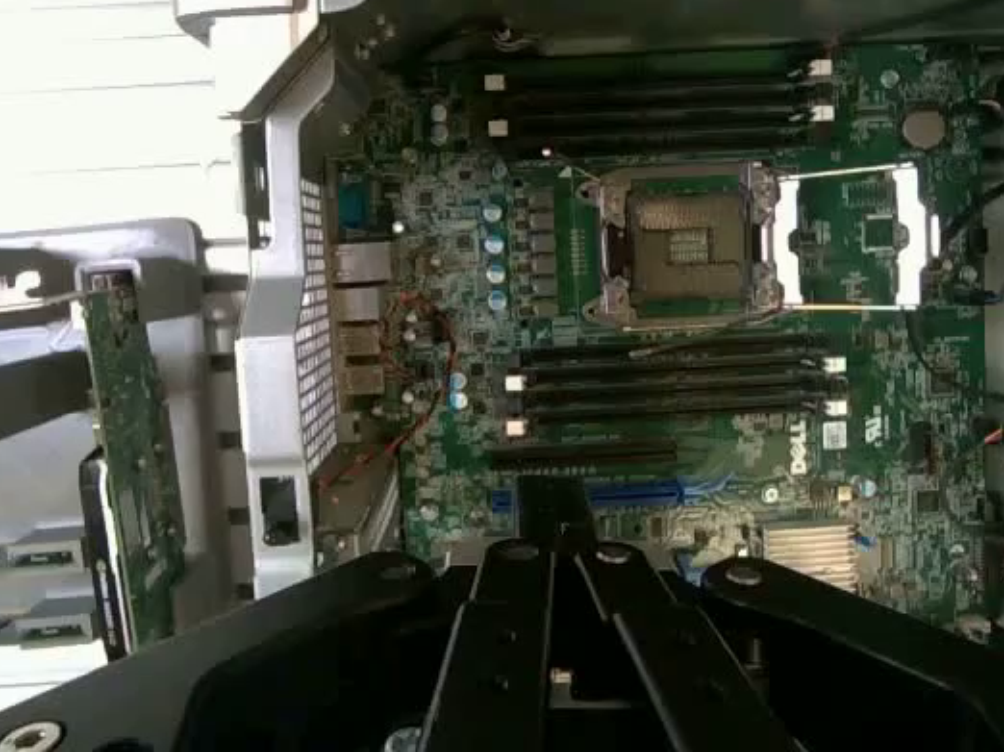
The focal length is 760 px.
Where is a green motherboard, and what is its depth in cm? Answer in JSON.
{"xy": [733, 416], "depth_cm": 36.0}
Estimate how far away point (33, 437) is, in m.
0.373
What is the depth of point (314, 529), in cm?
21.5
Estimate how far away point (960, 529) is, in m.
0.362
